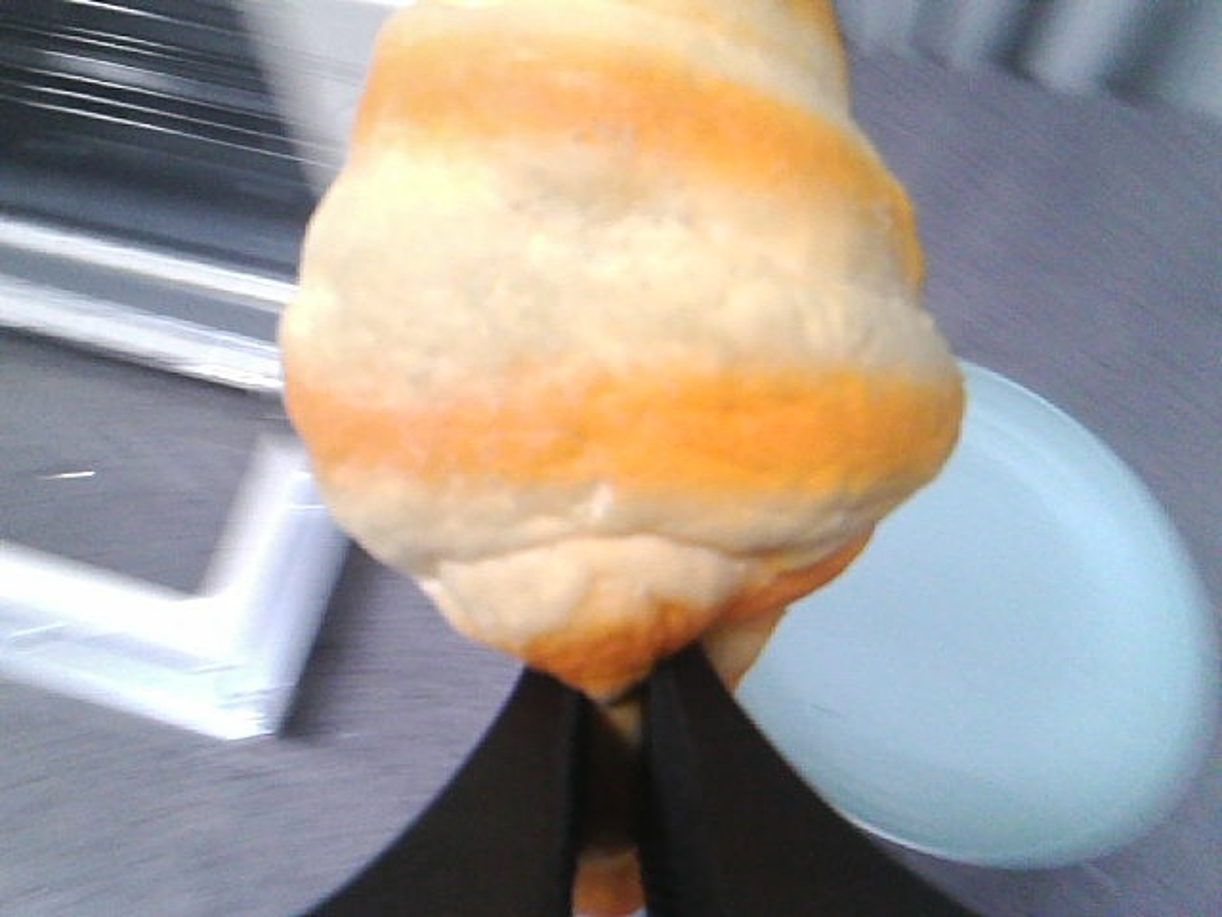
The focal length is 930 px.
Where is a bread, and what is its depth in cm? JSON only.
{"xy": [613, 344], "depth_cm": 8.6}
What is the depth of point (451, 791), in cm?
7.7
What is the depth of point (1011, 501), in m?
0.391
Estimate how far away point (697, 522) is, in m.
0.093
